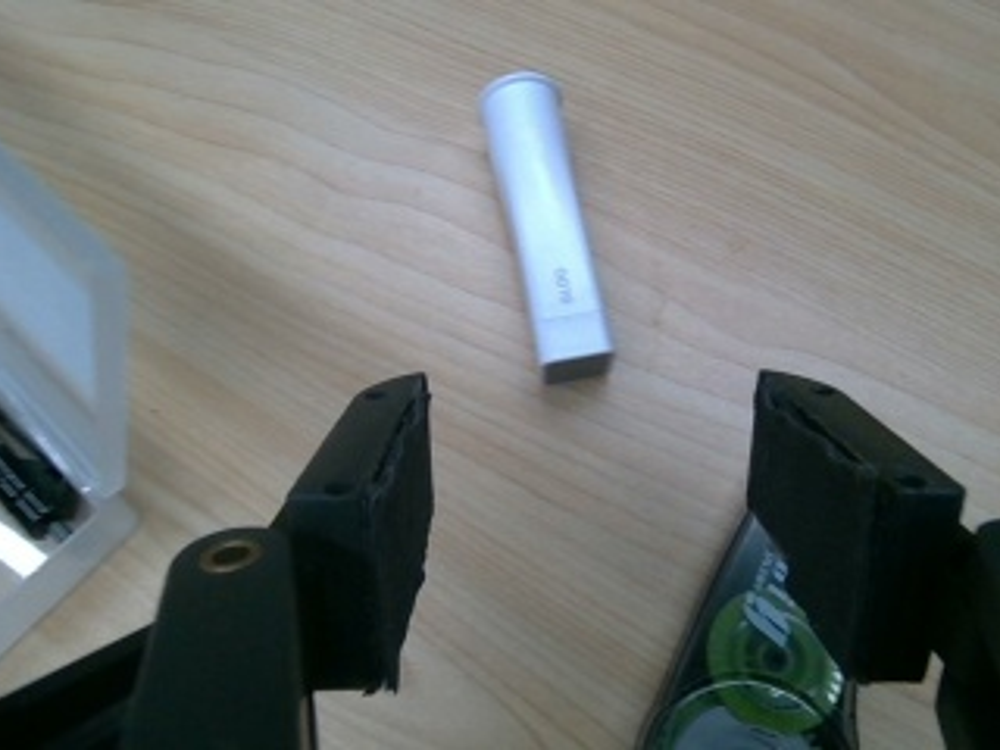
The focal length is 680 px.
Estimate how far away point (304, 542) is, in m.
0.069
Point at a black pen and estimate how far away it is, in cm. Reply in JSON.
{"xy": [14, 470], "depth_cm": 17.8}
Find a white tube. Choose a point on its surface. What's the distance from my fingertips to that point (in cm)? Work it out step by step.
Where the fingertips would meet: at (590, 414), depth ≈ 11.2 cm
White tube: at (520, 98), depth ≈ 19.5 cm
Forward = object depth − fingertip depth = 19.5 − 11.2 = 8.3 cm
Right of the fingertips ≈ -1.3 cm
Down from the fingertips ≈ -8.6 cm
Distance = √(forward² + right² + down²) = √(8.3² + (-1.3)² + (-8.6)²) = 12.0 cm
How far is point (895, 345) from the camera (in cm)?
19.5
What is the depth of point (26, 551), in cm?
17.7
